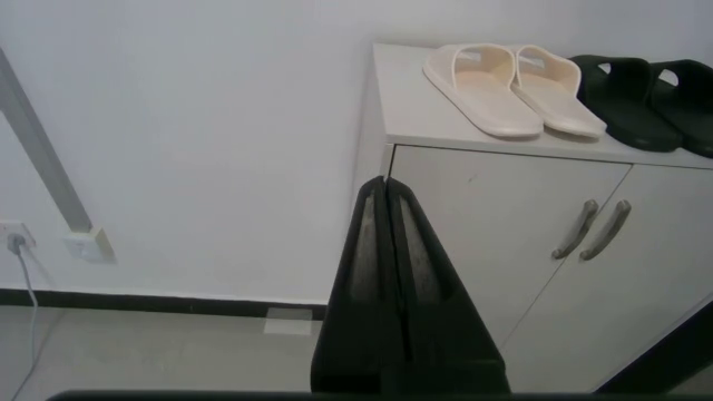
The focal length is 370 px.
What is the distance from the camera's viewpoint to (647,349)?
0.513 m

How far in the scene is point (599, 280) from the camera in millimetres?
409

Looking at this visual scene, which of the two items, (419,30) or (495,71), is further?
(419,30)

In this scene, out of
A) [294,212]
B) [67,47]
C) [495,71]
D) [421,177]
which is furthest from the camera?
[294,212]

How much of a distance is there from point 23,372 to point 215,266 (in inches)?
16.01

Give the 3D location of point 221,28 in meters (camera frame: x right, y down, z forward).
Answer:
(-0.166, -0.217, 0.448)

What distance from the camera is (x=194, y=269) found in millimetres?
712

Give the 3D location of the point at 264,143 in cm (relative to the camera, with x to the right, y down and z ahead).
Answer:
(-13.5, -9.1, 54.4)

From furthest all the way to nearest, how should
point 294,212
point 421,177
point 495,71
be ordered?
point 294,212 → point 495,71 → point 421,177

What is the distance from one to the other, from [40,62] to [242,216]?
33.6cm

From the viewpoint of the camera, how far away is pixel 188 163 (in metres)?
0.562

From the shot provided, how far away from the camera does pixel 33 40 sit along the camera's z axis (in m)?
0.450

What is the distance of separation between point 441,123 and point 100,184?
1.830 feet

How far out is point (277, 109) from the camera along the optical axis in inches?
20.16

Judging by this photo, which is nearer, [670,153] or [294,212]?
[670,153]

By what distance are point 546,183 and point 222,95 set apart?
41.5 centimetres

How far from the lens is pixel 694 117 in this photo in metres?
0.338

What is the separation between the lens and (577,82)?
0.356 meters

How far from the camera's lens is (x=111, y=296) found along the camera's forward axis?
748 millimetres

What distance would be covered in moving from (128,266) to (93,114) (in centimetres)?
32.4

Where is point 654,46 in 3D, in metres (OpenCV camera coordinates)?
(0.407, -0.215, 0.491)

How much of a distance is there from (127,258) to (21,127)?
11.17 inches

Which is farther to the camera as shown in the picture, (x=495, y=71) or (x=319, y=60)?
(x=319, y=60)
